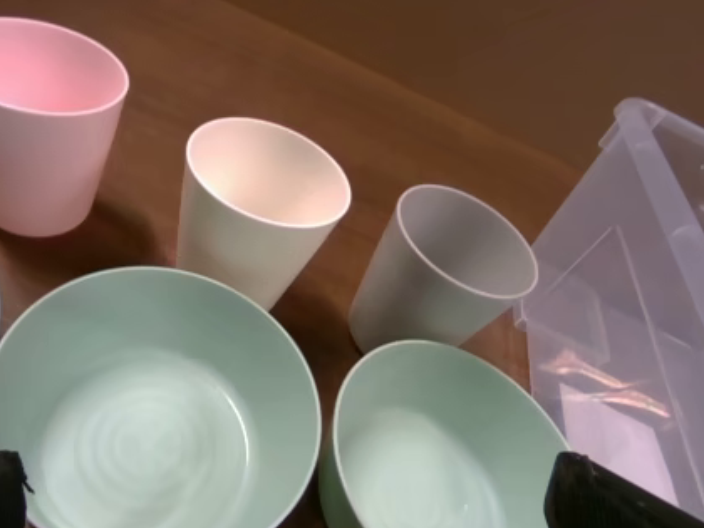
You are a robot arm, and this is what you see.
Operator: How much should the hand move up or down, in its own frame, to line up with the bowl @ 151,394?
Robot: Down: 3.1in
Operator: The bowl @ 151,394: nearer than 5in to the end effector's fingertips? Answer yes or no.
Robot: No
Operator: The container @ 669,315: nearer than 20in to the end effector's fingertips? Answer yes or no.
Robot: Yes
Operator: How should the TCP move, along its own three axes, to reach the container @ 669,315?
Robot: Right: 6.5in; down: 1.7in; forward: 5.3in
